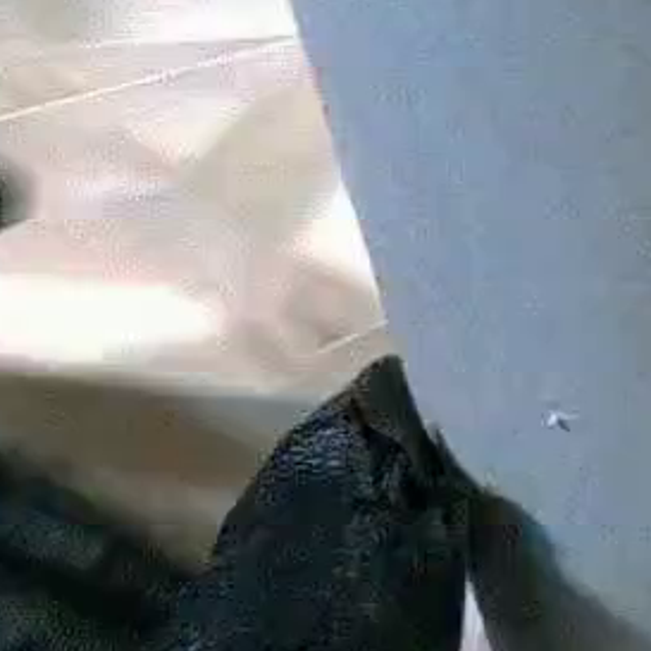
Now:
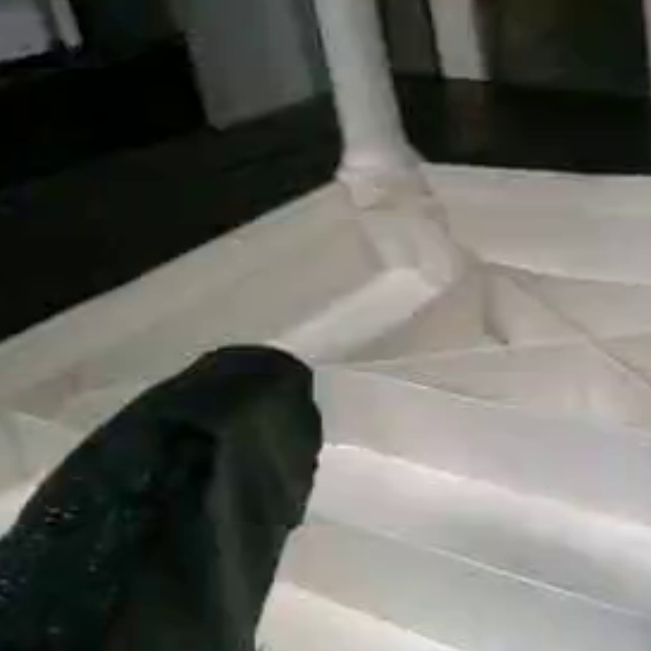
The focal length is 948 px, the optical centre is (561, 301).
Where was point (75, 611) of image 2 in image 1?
on the gripper
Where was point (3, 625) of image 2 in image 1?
on the gripper
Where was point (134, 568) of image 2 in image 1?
on the gripper
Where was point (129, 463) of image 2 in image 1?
on the gripper
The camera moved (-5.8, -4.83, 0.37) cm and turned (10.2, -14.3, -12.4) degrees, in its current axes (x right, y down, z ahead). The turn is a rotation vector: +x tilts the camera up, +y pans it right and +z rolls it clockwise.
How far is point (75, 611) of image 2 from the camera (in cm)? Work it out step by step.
In image 1: it moves with the camera, so can't triangulate
Depth by eye ≈ 6.2 cm
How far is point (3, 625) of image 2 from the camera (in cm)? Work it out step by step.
In image 1: it moves with the camera, so can't triangulate
Depth by eye ≈ 5.9 cm
